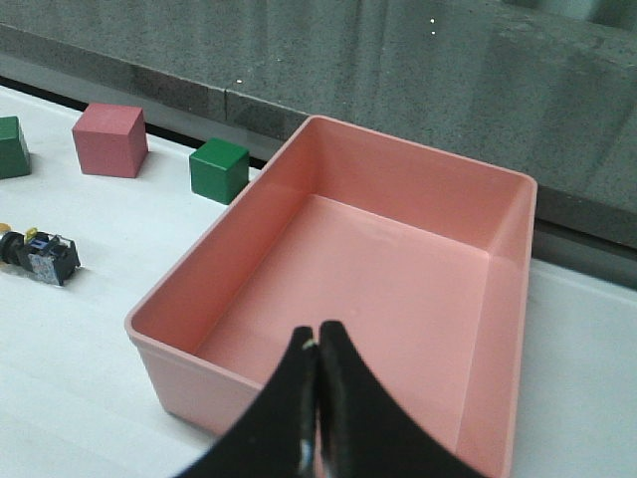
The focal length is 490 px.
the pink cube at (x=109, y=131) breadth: 7.7 cm
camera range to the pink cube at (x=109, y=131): 53.6 cm
